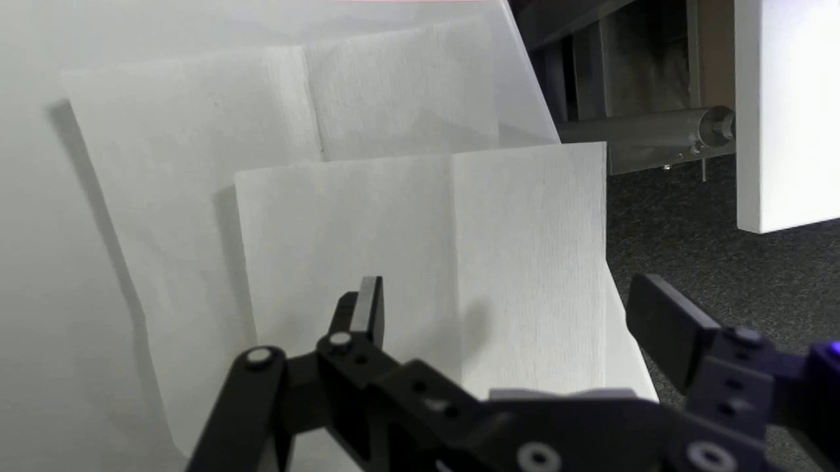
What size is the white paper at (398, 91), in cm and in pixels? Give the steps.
Physical size ~ 7.2 cm
Endpoints: (313, 100), (492, 83)
Size in pixels = sqrt((492 - 313)**2 + (100 - 83)**2) = 180 px
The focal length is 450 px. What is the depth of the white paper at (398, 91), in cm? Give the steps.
Distance from the camera = focal length * physical size / size in pixels = 450 * 7.2 / 180 = 18.0 cm
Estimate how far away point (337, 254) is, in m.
0.186
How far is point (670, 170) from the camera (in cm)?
111.1
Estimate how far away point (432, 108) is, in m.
0.180
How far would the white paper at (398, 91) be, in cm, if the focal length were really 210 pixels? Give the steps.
Distance from the camera = focal length * physical size / size in pixels = 210 * 7.2 / 180 = 8.4 cm
